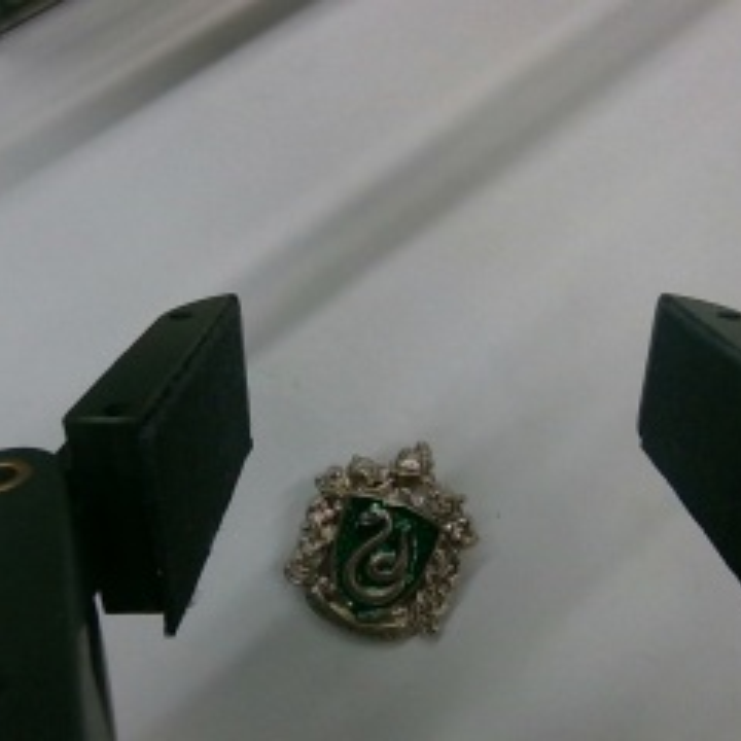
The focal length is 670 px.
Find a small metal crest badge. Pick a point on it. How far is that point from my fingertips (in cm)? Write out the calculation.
Where the fingertips would meet: pixel (431, 341), depth: about 10.8 cm
Small metal crest badge: pixel (384, 529), depth: about 13.1 cm
Ahead = object depth - fingertip depth = 13.1 - 10.8 = 2.3 cm
Right of the fingertips: about -0.8 cm
Down from the fingertips: about 3.6 cm
Distance = sqrt(ahead^2 + right^2 + down^2) = sqrt(2.3^2 + (-0.8)^2 + 3.6^2) = 4.3 cm
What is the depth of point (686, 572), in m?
0.14
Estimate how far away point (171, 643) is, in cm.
13.2
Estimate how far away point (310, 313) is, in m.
0.16
